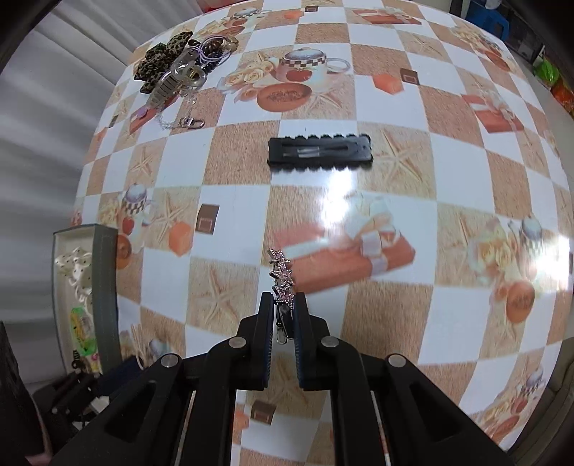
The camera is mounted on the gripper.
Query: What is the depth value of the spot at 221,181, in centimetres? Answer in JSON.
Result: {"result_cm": 18.1}
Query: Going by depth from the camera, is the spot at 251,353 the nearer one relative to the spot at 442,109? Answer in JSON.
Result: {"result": true}
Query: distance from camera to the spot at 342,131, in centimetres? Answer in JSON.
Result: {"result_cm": 15.9}
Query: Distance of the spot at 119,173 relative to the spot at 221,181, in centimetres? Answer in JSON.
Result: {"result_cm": 17.7}
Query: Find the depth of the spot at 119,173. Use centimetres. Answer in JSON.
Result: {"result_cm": 22.7}
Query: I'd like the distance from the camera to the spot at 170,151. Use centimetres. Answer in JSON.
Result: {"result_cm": 20.2}
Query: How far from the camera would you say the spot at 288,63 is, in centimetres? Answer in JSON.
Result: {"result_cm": 17.9}
